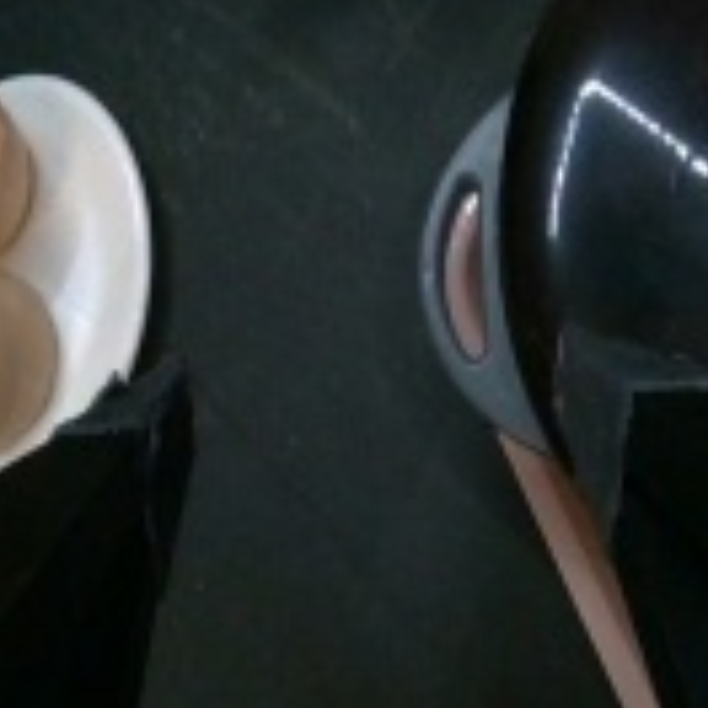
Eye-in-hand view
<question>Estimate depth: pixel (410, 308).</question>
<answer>approximately 21.8 cm</answer>
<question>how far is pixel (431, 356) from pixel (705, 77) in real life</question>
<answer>approximately 8.6 cm</answer>
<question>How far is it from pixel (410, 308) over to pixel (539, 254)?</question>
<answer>approximately 6.0 cm</answer>
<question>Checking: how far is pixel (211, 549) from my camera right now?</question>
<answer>approximately 22.6 cm</answer>
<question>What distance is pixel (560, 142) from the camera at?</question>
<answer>approximately 16.1 cm</answer>
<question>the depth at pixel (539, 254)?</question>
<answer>approximately 16.2 cm</answer>
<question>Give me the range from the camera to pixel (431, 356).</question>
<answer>approximately 21.5 cm</answer>
